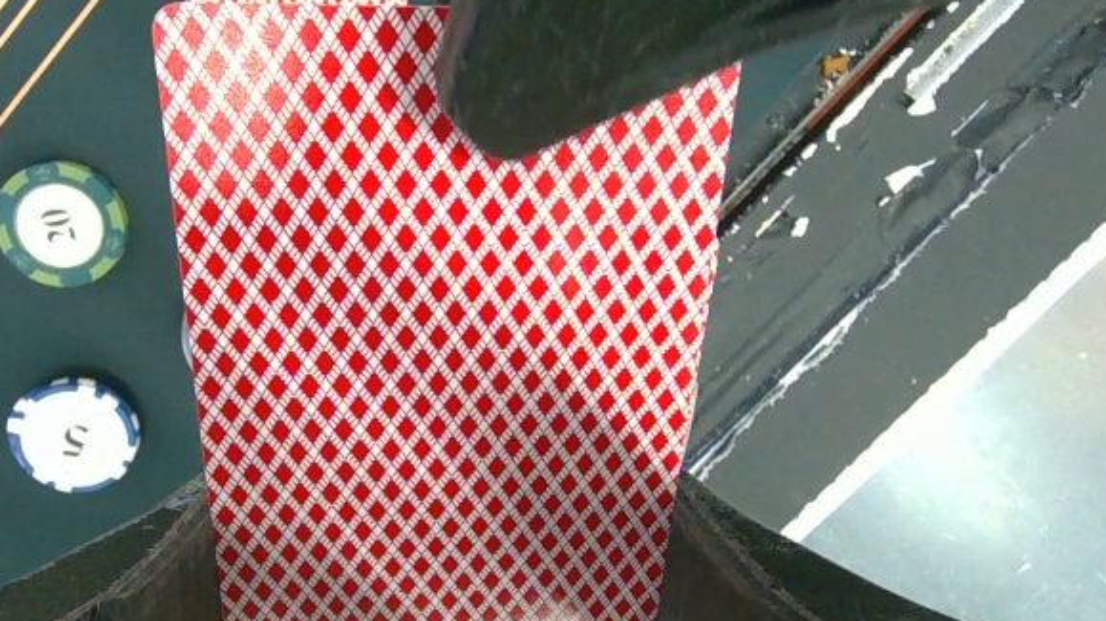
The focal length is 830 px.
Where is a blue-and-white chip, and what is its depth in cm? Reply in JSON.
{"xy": [75, 423], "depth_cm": 28.1}
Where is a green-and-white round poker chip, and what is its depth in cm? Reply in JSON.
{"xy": [58, 209], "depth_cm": 26.3}
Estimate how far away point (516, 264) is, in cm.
9.7
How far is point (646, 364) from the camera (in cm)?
10.4
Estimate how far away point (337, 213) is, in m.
0.093
